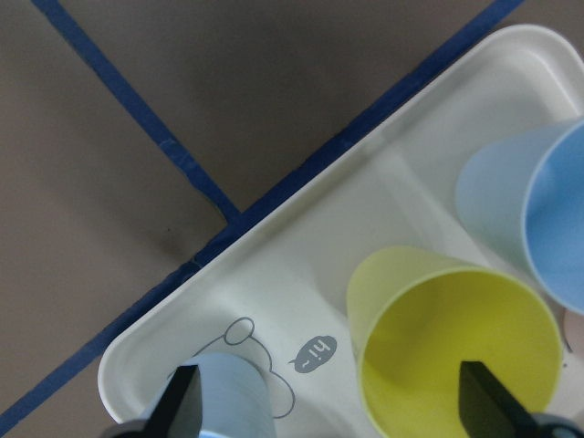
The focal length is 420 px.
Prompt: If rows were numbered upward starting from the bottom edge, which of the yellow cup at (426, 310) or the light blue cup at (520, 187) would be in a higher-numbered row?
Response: The light blue cup

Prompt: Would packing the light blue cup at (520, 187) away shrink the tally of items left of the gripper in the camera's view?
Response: No

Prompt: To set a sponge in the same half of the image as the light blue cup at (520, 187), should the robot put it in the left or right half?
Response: Right

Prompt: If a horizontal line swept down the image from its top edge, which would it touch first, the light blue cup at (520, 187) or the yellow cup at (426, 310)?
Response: The light blue cup

